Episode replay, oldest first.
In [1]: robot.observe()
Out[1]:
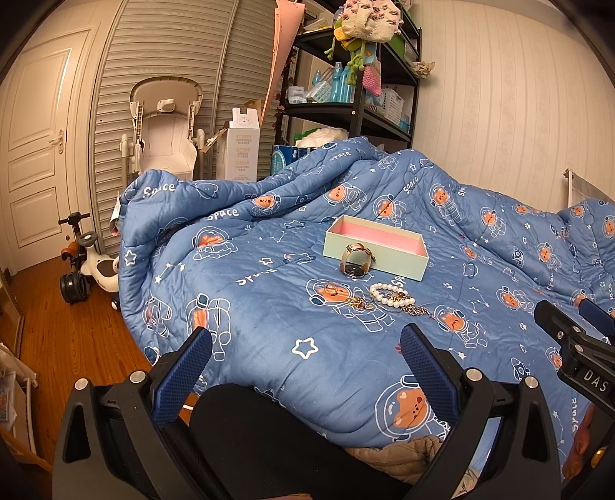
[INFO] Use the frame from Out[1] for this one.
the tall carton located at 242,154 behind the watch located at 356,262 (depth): 30.1 centimeters
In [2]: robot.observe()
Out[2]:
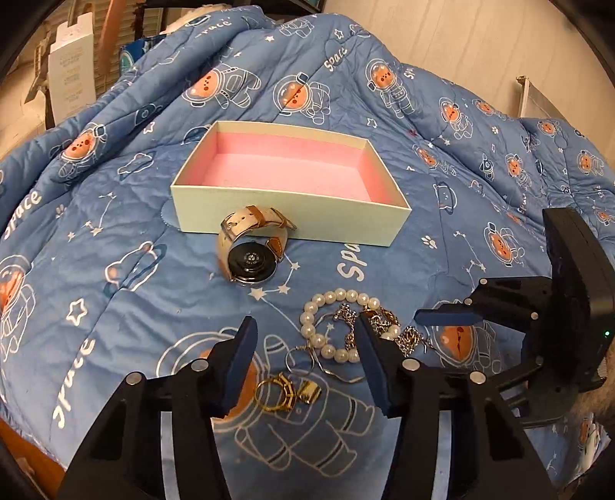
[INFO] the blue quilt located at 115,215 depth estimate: 17.2 centimeters
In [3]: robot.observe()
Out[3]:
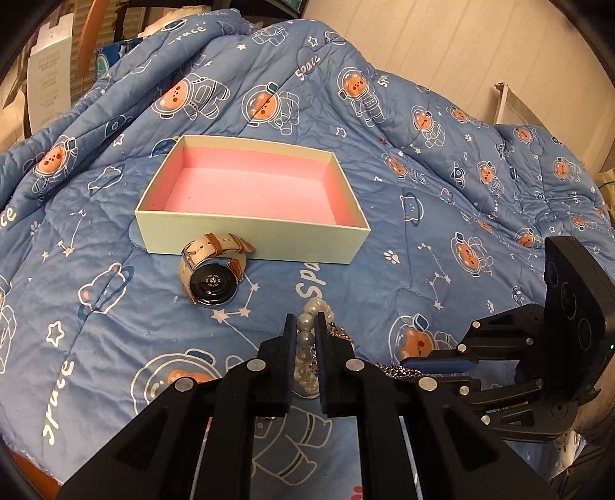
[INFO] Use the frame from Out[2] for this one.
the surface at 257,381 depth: 12.6 centimeters
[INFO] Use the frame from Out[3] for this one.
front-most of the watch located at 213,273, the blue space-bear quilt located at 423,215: the watch
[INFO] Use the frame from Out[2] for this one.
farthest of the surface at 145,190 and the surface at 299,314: the surface at 145,190
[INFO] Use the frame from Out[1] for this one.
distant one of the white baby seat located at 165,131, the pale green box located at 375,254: the white baby seat
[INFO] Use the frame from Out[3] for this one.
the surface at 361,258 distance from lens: 25.0 centimeters
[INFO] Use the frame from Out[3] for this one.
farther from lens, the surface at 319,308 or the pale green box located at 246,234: the pale green box located at 246,234
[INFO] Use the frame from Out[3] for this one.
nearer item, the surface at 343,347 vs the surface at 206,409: the surface at 206,409
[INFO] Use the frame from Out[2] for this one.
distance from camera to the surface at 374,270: 20.3 centimeters
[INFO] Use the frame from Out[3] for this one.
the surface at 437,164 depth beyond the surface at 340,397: 39.5 centimeters
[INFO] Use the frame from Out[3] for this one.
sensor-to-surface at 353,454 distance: 11.9 centimeters
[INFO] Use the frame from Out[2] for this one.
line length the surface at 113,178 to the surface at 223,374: 28.0 centimeters
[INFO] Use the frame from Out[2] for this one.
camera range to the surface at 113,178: 20.3 centimeters
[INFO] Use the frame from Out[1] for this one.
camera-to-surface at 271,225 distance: 54.5 centimeters
